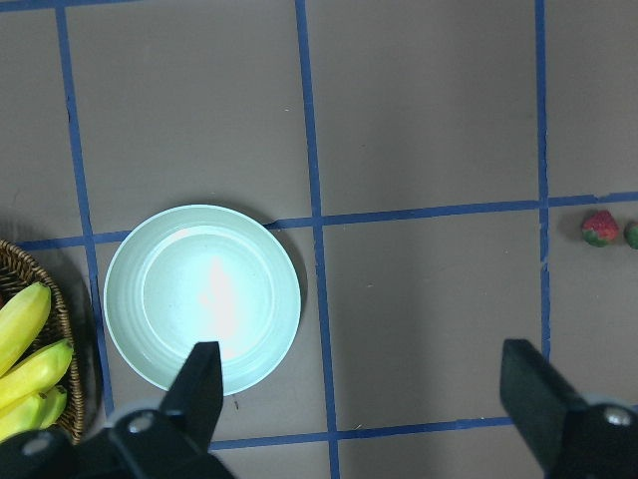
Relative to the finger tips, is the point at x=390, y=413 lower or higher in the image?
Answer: lower
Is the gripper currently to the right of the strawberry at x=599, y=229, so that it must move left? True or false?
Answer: false
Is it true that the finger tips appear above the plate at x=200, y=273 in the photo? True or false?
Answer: false
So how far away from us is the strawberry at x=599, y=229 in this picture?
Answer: approx. 46.7 centimetres
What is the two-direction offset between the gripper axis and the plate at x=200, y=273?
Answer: 15.0 centimetres left, 6.5 centimetres down
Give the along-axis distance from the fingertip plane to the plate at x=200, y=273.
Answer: approx. 31.6 centimetres
